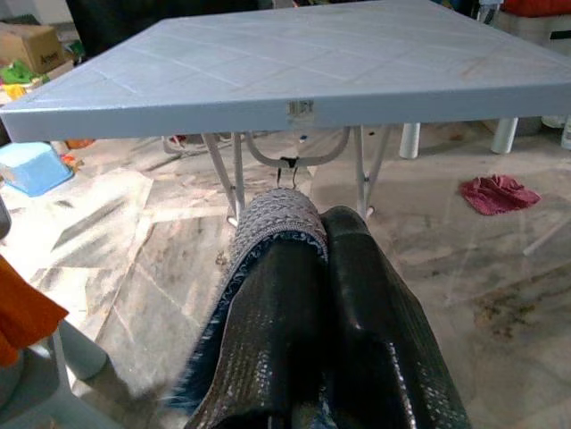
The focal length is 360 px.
Is the spot at pixel column 75, row 247 less than 2 meters out from the lens? Write 1 for yes and 0 for no.
1
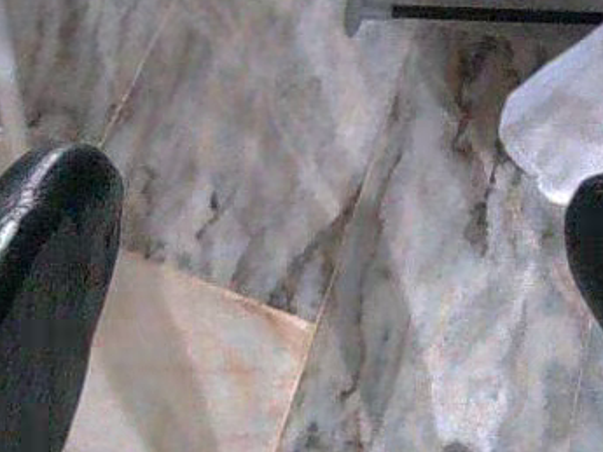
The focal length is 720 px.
Is the spot at pixel column 353, row 431 less than 1 meter out from the lens? Write 1 for yes and 0 for no.
1
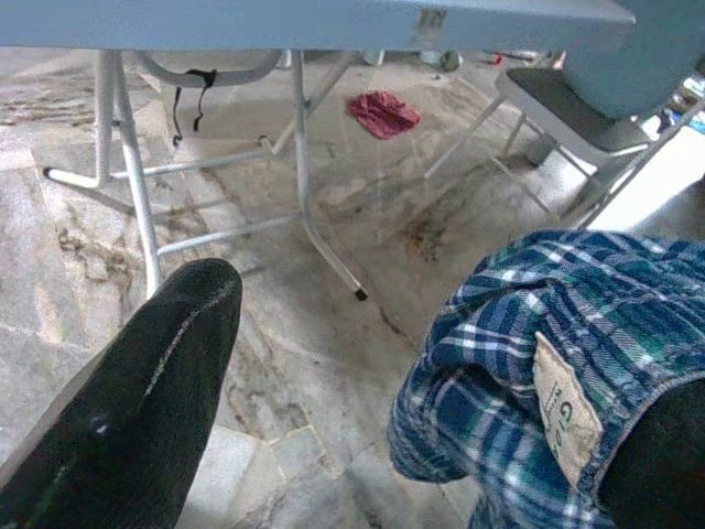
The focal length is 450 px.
Is the spot at pixel column 23, row 31 less than 0.16 meters out from the lens? Write 1 for yes and 0 for no.
0
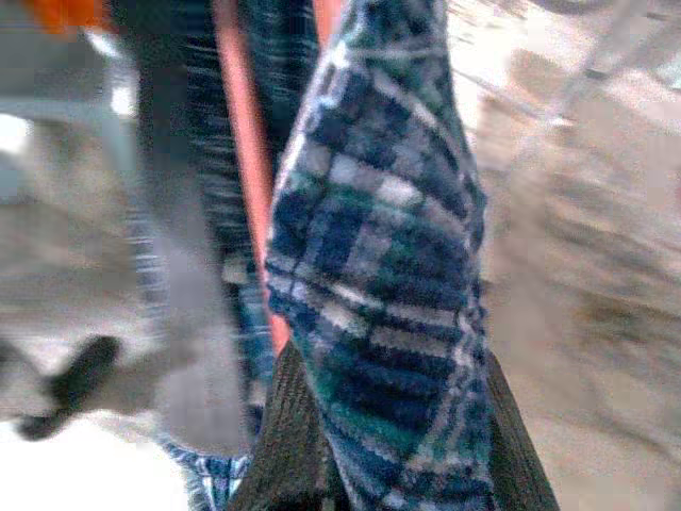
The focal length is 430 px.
Is the spot at pixel column 583, row 224 less than 0.63 meters out from the lens? Write 1 for yes and 0 for no.
0
